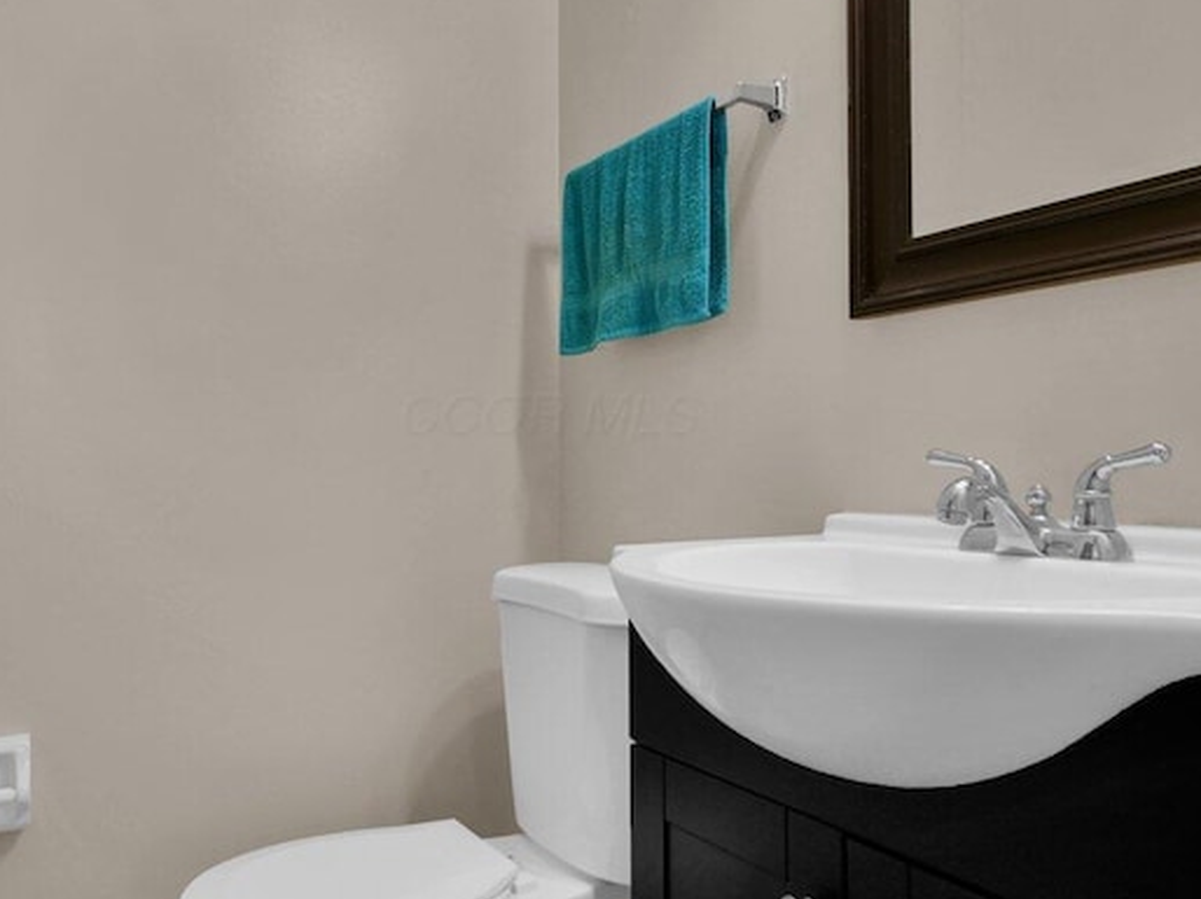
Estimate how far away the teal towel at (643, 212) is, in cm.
165.4
